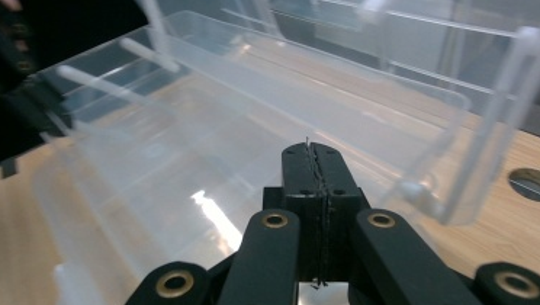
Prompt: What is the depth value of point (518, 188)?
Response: about 33.2cm

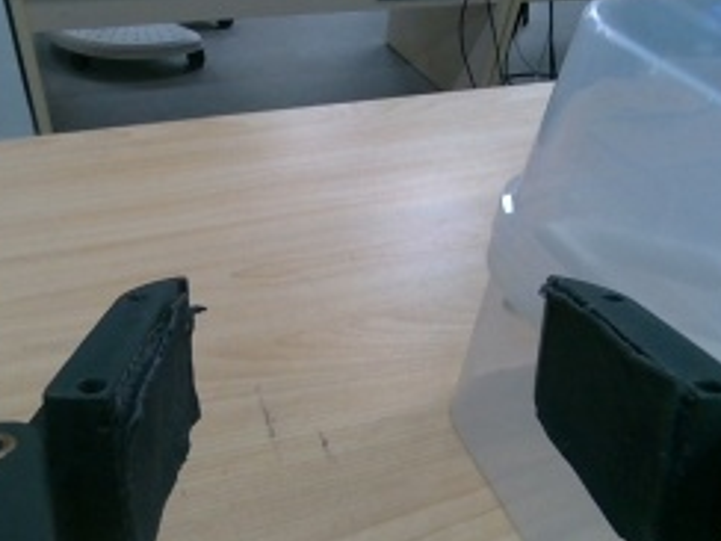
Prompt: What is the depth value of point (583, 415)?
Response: about 9.3cm

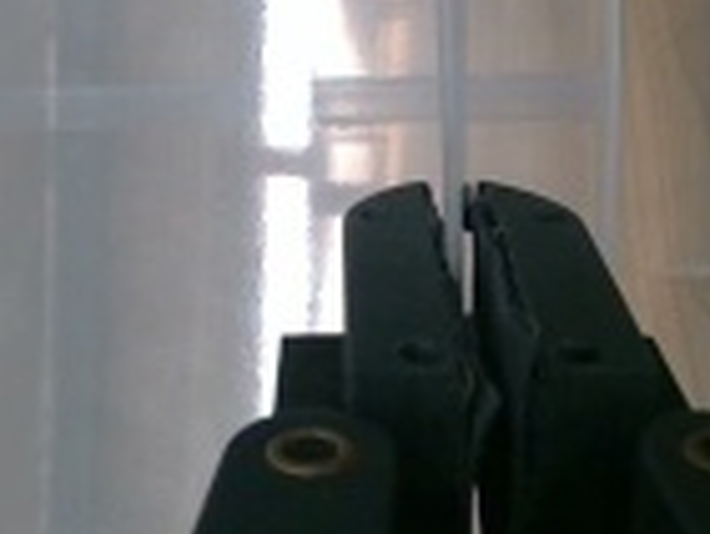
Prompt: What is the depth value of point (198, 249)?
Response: about 23.6cm

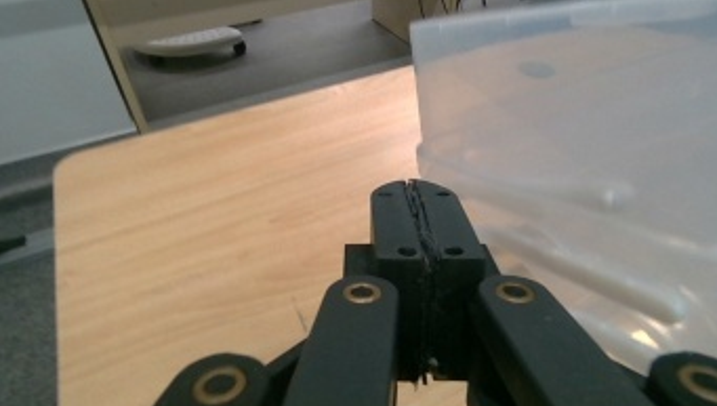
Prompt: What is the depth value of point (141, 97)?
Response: about 164.5cm

